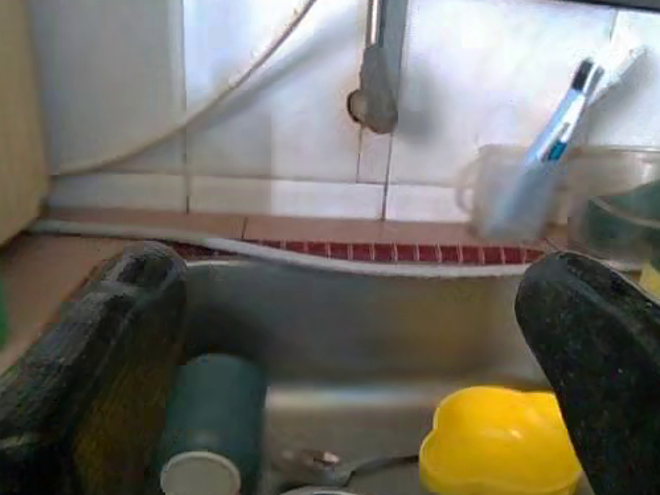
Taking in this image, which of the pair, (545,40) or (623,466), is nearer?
(623,466)

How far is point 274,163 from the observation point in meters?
0.494

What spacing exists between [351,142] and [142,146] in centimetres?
18.8

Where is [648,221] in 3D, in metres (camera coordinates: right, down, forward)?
(0.248, -0.020, 0.419)

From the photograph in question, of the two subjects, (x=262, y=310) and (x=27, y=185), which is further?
(x=262, y=310)

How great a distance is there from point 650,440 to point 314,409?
429mm

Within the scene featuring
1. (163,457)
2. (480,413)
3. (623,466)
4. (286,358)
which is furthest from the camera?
(286,358)

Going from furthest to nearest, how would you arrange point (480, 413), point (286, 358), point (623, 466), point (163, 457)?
point (286, 358) > point (480, 413) > point (163, 457) > point (623, 466)

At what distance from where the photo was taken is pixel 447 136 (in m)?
0.501

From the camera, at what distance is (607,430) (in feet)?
0.251

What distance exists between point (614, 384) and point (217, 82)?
1.447 feet

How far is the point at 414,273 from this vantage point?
0.437 metres

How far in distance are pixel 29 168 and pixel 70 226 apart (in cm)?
5.4

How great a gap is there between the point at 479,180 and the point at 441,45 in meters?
0.124

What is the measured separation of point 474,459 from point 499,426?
0.149ft

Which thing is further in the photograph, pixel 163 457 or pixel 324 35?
pixel 324 35

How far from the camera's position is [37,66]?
0.438 metres

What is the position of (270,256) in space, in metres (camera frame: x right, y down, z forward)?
(-0.048, 0.006, 0.431)

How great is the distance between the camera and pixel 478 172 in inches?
18.85

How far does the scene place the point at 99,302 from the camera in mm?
73

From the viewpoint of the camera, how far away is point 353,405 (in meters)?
0.481

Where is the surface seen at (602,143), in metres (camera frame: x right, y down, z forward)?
(0.264, -0.101, 0.517)

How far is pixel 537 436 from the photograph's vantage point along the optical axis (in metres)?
0.409
